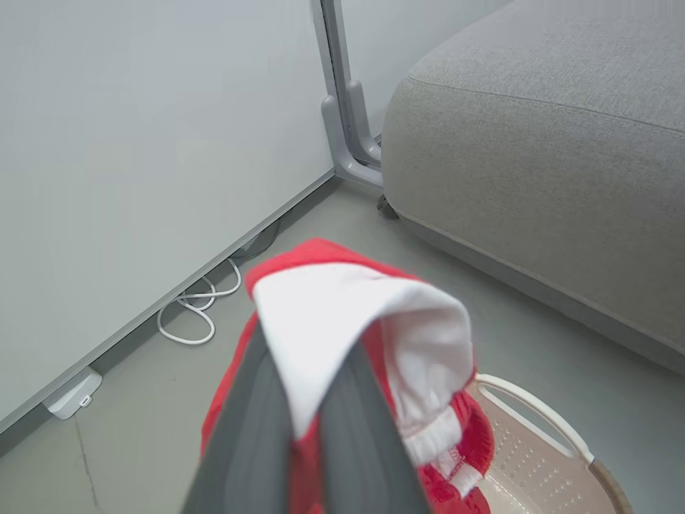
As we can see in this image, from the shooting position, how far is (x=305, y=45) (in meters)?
0.630

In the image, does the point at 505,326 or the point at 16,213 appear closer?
the point at 16,213

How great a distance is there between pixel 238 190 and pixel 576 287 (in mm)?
555

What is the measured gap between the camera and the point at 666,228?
1.090 ft

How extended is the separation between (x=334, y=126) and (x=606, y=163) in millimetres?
538

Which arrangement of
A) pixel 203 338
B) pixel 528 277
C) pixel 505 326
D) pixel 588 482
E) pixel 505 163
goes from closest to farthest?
pixel 588 482, pixel 505 163, pixel 528 277, pixel 505 326, pixel 203 338

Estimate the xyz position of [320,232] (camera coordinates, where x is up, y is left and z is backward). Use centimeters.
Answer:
(5.7, 5.2, -79.7)

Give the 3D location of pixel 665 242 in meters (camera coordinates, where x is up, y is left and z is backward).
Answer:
(0.014, -0.300, -0.339)

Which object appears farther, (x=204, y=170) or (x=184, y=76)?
(x=204, y=170)

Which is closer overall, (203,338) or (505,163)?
(505,163)

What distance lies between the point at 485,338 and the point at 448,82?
1.250ft

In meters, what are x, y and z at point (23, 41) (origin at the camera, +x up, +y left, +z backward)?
(0.251, 0.370, -0.353)

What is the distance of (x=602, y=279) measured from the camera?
408 millimetres

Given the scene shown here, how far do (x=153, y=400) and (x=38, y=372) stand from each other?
0.190 metres

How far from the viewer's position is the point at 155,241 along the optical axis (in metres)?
0.583

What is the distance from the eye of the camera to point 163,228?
582 mm

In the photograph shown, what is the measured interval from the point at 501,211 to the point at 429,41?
2.102 feet

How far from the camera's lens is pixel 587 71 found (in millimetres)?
363

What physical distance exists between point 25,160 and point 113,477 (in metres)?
0.481

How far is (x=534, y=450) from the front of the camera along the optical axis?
1.179ft

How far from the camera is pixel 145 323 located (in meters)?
0.708

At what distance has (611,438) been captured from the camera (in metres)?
0.453

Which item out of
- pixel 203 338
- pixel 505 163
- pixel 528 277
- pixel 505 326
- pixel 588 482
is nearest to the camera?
pixel 588 482
